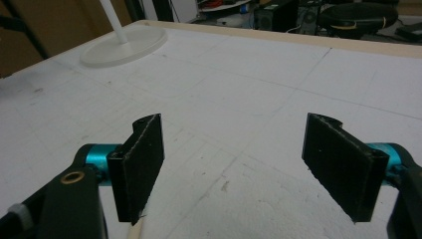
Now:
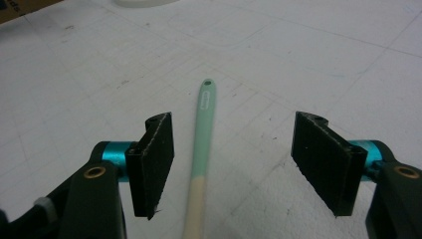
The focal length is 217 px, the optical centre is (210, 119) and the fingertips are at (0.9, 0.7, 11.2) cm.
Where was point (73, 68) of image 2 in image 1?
[38, 128]
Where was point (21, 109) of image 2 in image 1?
out of view
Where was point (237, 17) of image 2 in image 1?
[185, 70]
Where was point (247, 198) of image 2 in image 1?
[177, 227]
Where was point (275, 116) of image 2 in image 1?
[206, 154]
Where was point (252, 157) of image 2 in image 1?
[184, 192]
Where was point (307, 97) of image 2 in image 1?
[232, 135]
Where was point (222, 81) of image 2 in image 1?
[167, 128]
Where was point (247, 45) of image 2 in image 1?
[190, 95]
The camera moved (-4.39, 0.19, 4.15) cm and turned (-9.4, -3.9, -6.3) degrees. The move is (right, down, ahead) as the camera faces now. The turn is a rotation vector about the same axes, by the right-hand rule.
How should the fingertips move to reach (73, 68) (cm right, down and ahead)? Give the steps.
Same point in image 1: (38, 128)
Lens distortion: small
With the camera's turn undone = (38, 128) rotated by (9.4, 3.9, 6.3) degrees = (61, 75)
Shift in x = 61 − 73 = -12 px
Pixels from centre = 61 − 210 = -149 px
Depth = (focal length × move right − pixels from centre × move ahead) ÷ shift = (217 × (-4.39) − (-149) × 4.15) ÷ (-12) = (-952.63 − (-618.35)) ÷ (-12) = -334.28 ÷ (-12) = 27.9 cm
Right of the camera ≈ -17.8 cm
Down from the camera ≈ -6.6 cm
Offset = (right, down, depth) − fingertips = (-17.8, -6.6, 27.9) − (0.9, 0.7, 11.2) = (-18.7, -7.3, 16.7) cm
Between the fingers? no
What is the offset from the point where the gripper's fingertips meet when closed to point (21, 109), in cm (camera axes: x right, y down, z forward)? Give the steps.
Same point in image 1: out of view, so can't triangulate
Depth by eye ≈ 23.4 cm
Right of the camera ≈ -20.6 cm
Down from the camera ≈ -1.1 cm
Offset = (right, down, depth) − fingertips = (-20.6, -1.1, 23.4) − (0.9, 0.7, 11.2) = (-21.5, -1.8, 12.2) cm
Between the fingers? no
